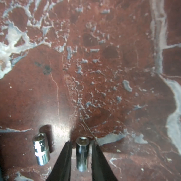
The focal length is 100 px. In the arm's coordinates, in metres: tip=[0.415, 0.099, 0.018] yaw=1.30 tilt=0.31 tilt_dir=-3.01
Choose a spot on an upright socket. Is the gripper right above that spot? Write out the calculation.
Upright socket: pixel (82, 155)
Spot straight below the gripper: (81, 147)
Offset right in the image ≈ 0.001 m
Offset up in the image ≈ -0.002 m
Image right, in the arm's axes = (cos(yaw), sin(yaw)) = (cos(1.30), sin(1.30)) = (0.267, 0.964)
Image up, in the arm's axes = (-sin(yaw), cos(yaw)) = (-0.964, 0.267)
Move = offset right × image right + offset up × image up = 0.001 × (0.267, 0.964) + (-0.002) × (-0.964, 0.267) = (0.002, 0.000) m
Target = tip + move = (0.415, 0.099) + (0.002, 0.000) = (0.417, 0.099) m
Distance to move = √(0.002² + 0.000²) = 0.002 m
Lined up (within 0.02 m)? 0.002 < 0.02, so yes
